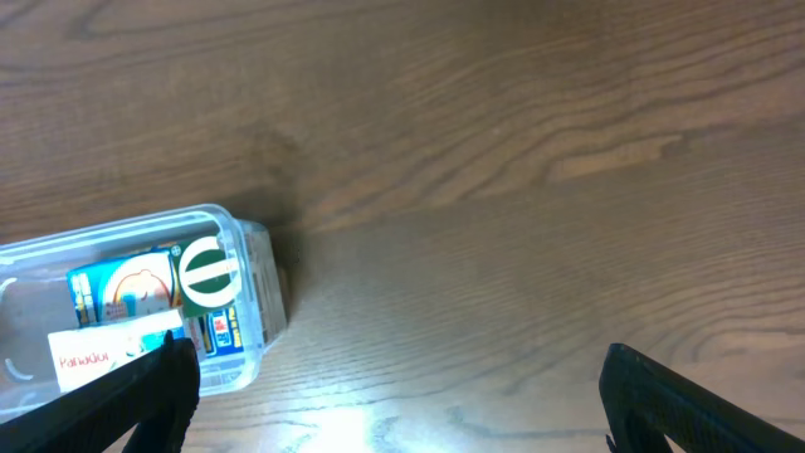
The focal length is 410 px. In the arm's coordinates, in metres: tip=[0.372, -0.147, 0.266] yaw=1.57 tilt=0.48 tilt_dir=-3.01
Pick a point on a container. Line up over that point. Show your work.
Container: at (38, 259)
Going straight down, the gripper lands at: (421, 276)
Error right in the image ≈ -0.359 m
Error up in the image ≈ 0.014 m
Image right, in the arm's axes = (cos(yaw), sin(yaw)) = (cos(1.57), sin(1.57)) = (0.001, 1.000)
Image up, in the arm's axes = (-sin(yaw), cos(yaw)) = (-1.000, 0.001)
Move = error right × image right + error up × image up = -0.359 × (0.001, 1.000) + 0.014 × (-1.000, 0.001) = (-0.014, -0.359) m
Goal = tip + move = (0.372, -0.147) + (-0.014, -0.359) = (0.358, -0.506) m
Length of the move = √((-0.014)² + (-0.359)²) = 0.359 m
Lined up before moving (within 0.02 m)? 0.359 ≥ 0.02, so no
